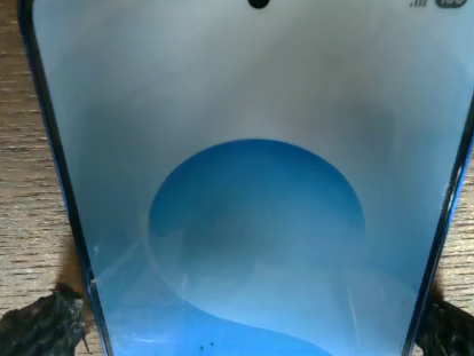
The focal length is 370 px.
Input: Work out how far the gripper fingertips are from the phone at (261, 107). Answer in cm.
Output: The fingertips are 5.6cm from the phone at (261, 107).
